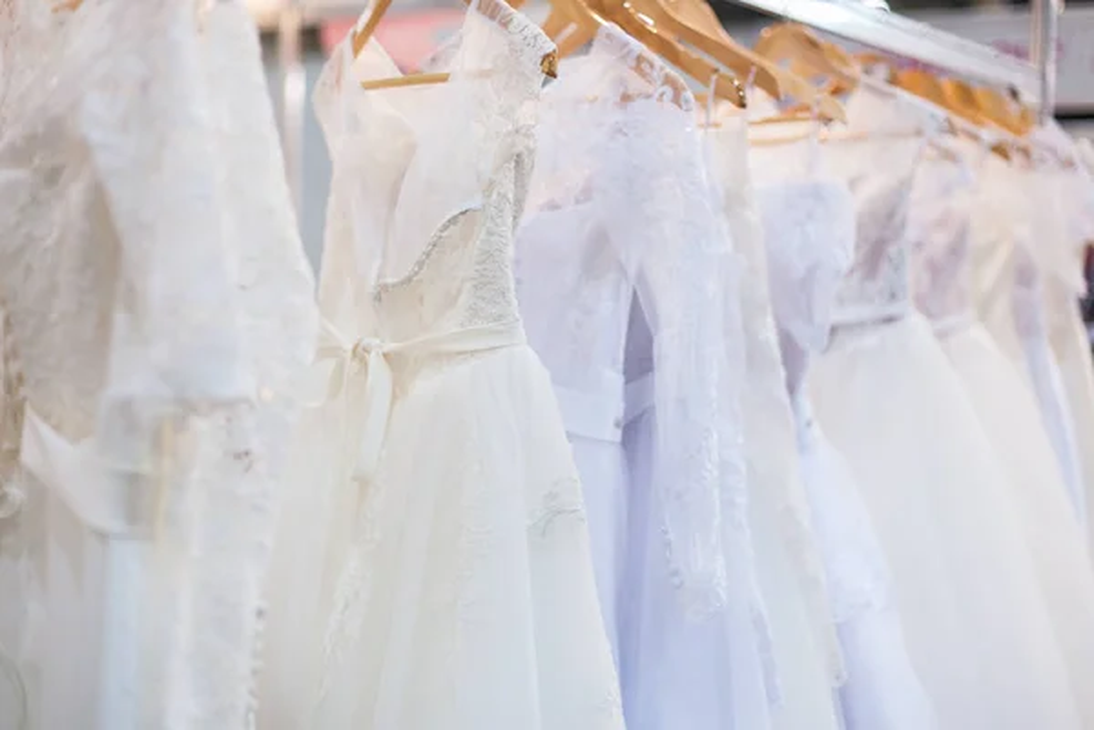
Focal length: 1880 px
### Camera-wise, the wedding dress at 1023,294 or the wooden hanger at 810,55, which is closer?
wooden hanger

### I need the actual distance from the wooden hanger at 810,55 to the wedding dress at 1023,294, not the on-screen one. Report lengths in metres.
1.1

